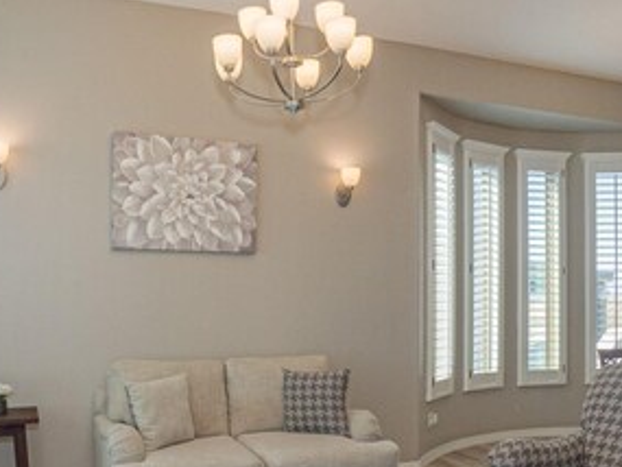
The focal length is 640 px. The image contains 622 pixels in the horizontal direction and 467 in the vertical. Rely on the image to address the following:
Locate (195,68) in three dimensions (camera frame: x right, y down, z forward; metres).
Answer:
(-0.81, -1.12, 4.44)

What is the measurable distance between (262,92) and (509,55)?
2228 millimetres

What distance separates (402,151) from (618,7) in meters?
1.71

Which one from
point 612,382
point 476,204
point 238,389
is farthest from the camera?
point 476,204

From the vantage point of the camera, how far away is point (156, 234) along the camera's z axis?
417cm

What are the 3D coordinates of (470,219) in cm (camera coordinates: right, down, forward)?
(141, -10, 599)

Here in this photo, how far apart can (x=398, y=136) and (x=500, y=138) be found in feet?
5.50

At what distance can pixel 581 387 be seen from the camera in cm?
640

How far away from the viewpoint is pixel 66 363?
153 inches

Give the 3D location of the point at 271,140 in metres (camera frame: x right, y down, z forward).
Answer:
(-0.30, -0.65, 4.64)

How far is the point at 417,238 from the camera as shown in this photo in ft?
16.8

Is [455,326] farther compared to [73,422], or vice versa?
[455,326]

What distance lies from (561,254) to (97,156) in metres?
4.52

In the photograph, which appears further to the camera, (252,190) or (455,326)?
(455,326)

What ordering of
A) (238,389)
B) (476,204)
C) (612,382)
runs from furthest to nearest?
(476,204), (238,389), (612,382)

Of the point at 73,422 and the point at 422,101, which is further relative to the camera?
the point at 422,101

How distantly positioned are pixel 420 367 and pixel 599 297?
7.88 feet

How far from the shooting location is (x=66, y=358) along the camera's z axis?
12.8 ft

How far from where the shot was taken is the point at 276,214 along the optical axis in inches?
182

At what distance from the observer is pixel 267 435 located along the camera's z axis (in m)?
3.86

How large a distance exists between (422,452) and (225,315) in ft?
6.86

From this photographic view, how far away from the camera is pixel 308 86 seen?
10.5ft

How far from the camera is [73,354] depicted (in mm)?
3917
